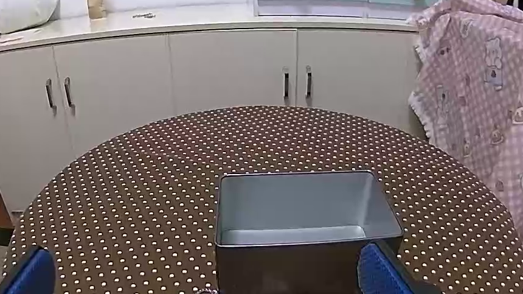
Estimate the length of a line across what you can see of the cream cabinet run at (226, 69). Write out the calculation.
Actual span ≈ 36.5 cm
Opposite edges: (172, 74), (295, 65)
Apparent span = √((295 − 172)² + (74 − 65)²) = 123 px
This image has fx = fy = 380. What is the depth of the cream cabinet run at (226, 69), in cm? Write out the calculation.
Distance from the camera = focal length × actual span ÷ apparent span = 380 × 36.5 ÷ 123 = 112.8 cm
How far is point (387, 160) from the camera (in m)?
0.452
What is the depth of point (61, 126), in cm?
119.6
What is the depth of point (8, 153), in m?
1.254
